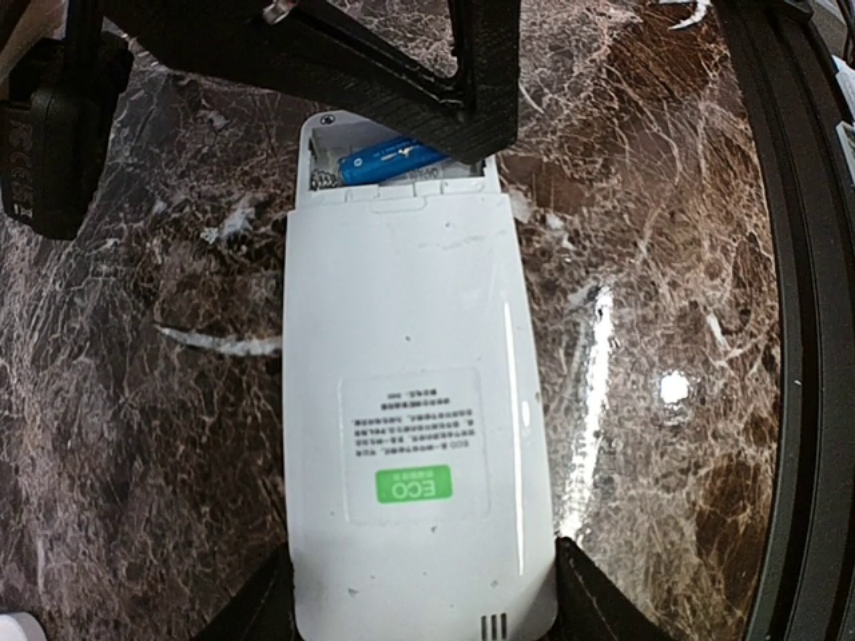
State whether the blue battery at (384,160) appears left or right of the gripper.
I'd say left.
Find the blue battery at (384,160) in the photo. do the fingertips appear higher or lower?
In the photo, the fingertips appear lower than the blue battery at (384,160).
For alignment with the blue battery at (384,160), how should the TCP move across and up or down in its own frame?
It's 0.4in left and 3.1in up in the gripper's frame.
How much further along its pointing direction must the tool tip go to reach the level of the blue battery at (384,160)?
It's 2.1in.
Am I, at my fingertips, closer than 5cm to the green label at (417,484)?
Yes
